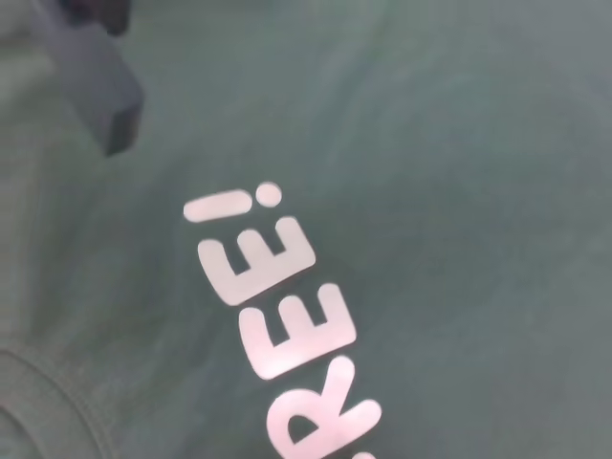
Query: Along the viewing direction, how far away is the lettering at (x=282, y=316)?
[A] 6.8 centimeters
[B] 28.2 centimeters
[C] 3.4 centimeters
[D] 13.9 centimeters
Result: [B]
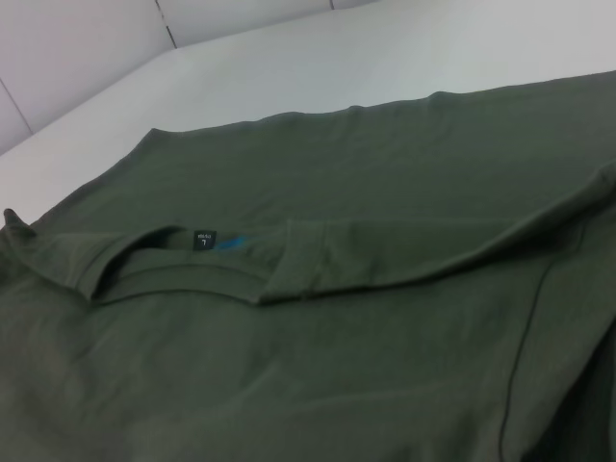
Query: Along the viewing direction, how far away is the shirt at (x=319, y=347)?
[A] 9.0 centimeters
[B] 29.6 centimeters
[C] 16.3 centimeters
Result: [B]
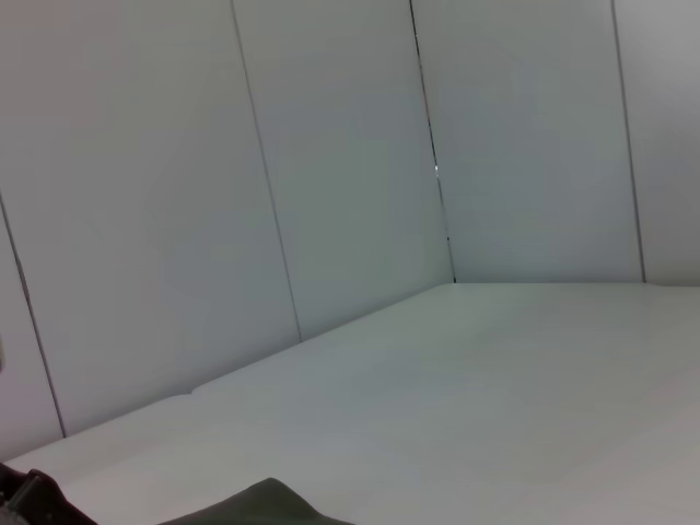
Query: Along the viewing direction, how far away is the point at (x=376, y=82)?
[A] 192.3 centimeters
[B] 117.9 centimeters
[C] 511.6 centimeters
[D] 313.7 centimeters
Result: [B]
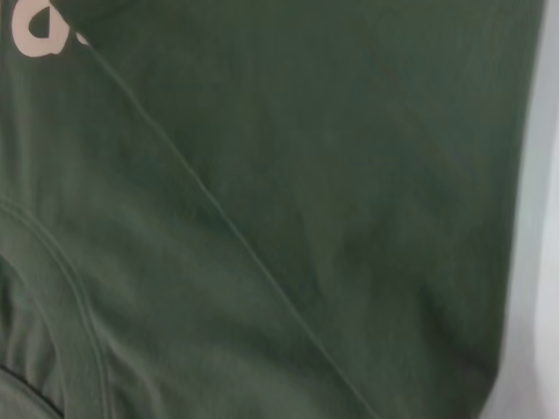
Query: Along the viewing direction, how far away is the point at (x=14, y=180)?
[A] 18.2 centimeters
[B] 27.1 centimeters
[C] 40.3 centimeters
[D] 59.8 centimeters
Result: [B]
